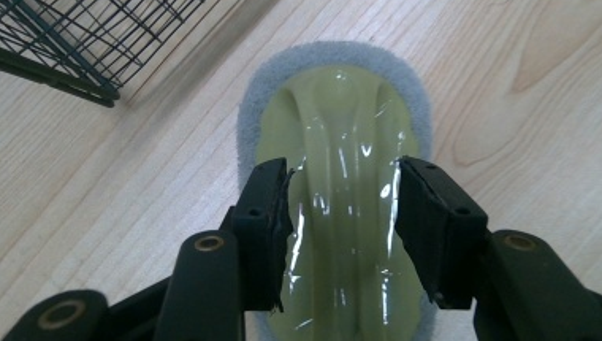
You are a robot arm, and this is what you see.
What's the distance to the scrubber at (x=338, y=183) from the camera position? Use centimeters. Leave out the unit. 9.9
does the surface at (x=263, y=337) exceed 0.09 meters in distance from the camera yep
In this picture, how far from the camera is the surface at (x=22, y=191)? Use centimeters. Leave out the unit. 16.4
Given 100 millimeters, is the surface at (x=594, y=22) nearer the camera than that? nope
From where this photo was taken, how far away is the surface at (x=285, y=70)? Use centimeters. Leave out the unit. 15.8
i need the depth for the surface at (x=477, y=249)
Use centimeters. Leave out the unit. 7.1
